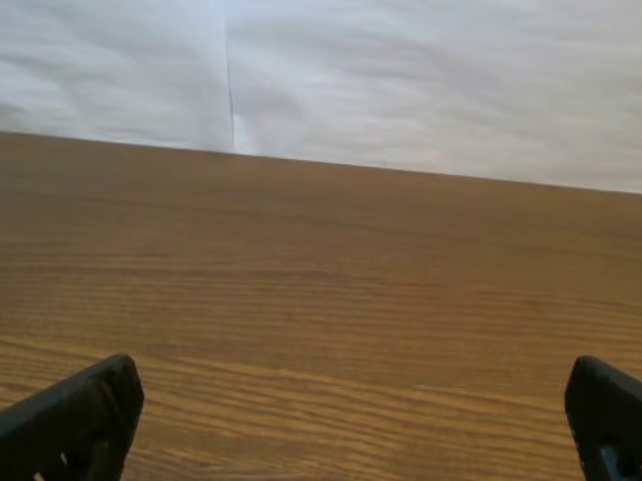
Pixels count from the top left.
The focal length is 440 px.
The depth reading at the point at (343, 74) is 571 millimeters.
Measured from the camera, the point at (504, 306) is 384 millimeters away.
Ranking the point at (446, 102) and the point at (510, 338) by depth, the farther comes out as the point at (446, 102).
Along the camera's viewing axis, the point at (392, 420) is 285 millimeters out.
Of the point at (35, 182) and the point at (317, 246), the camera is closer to the point at (317, 246).
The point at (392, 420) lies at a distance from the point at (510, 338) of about 132 millimeters.
